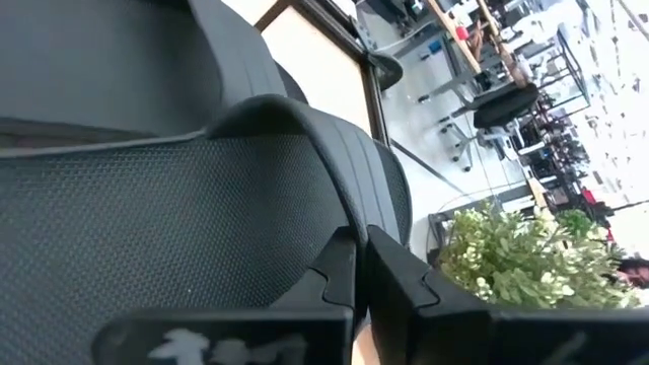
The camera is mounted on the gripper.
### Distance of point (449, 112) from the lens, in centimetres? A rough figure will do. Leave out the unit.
403

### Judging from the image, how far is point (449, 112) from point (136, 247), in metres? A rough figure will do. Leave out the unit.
4.32

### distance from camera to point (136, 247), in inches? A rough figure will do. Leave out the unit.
4

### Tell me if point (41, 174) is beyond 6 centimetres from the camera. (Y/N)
Y

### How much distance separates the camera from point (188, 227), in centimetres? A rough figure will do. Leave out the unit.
12

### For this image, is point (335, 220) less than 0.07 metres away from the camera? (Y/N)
N

